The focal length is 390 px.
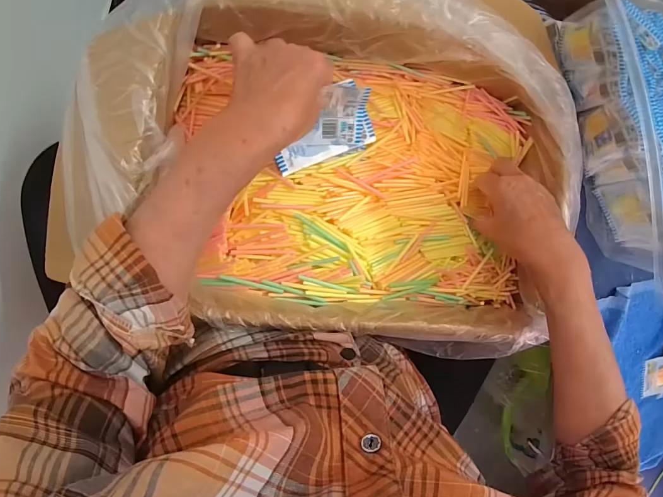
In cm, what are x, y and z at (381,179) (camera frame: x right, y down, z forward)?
(4.9, -7.0, 38.5)

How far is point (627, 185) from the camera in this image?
1.088ft

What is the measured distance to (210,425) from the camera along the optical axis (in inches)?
7.52

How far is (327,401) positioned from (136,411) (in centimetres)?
12.0

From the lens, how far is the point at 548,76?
303 millimetres

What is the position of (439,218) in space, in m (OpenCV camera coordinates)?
(0.114, -0.034, 0.401)

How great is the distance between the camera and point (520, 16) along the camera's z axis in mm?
326

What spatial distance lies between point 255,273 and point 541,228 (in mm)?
256

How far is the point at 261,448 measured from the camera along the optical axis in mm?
158

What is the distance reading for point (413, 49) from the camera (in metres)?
0.323

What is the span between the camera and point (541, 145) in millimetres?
365

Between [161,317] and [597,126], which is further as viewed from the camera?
[597,126]

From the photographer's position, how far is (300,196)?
37.4cm

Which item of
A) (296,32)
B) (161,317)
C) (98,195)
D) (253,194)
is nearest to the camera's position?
(161,317)

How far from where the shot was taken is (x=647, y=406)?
43.0 cm

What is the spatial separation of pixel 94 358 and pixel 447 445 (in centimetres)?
25.4

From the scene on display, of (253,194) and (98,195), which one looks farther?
(253,194)

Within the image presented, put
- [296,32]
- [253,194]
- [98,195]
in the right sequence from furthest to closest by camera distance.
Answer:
[253,194]
[296,32]
[98,195]

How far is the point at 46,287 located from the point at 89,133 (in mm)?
169

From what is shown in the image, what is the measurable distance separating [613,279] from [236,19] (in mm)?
518

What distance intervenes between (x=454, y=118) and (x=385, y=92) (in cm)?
8.6

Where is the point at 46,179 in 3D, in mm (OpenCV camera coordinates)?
(-278, -77, 298)

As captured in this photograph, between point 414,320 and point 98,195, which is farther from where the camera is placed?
point 414,320
